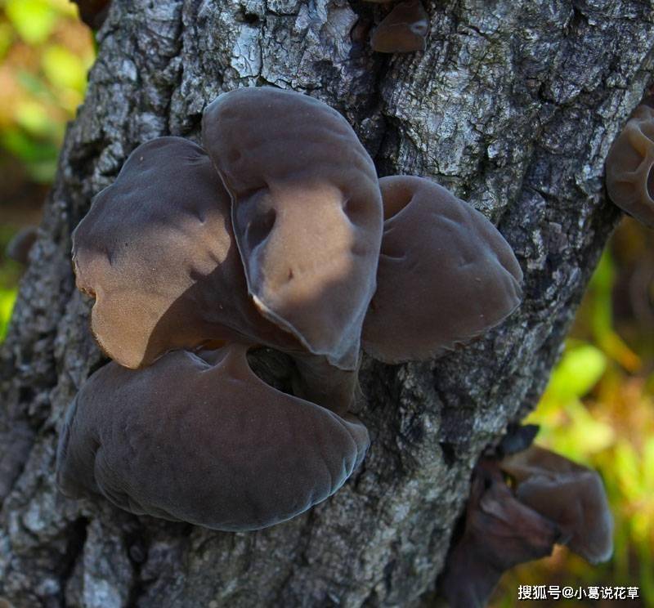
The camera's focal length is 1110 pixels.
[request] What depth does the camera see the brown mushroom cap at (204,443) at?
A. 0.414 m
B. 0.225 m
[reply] B. 0.225 m
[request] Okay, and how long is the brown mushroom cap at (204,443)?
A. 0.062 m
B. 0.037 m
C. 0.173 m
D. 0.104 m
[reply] A. 0.062 m
